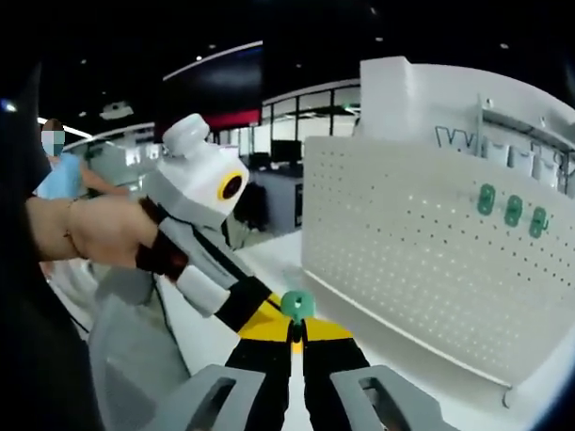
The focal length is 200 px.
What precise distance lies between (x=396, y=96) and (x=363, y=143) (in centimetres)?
250.9

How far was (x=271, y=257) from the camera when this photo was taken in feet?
2.093

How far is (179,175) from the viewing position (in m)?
0.120

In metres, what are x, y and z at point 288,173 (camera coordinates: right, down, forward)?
(0.010, -0.546, 2.567)

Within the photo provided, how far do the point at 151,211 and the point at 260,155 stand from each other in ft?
9.867

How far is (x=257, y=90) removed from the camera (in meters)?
0.578

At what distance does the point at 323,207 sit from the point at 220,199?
0.332 metres

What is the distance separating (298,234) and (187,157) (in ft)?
2.246

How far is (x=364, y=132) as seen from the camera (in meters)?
2.472

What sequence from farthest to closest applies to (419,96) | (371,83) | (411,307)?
(371,83)
(419,96)
(411,307)

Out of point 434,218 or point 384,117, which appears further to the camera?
point 384,117

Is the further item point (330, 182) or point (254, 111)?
point (254, 111)

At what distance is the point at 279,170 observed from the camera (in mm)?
2773

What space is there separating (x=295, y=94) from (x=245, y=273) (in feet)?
16.447

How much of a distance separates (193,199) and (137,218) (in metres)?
0.051

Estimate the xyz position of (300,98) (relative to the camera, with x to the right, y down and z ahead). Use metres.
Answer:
(0.282, -2.788, 4.152)

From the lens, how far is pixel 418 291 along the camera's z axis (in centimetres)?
29.0

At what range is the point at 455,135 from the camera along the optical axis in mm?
1665

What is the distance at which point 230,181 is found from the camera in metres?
0.147

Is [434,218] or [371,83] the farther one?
[371,83]

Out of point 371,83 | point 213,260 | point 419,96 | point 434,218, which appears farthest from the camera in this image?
point 371,83

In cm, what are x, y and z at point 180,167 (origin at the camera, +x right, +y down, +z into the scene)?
(-7.6, -3.5, 12.5)

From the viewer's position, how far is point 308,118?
163.00 inches
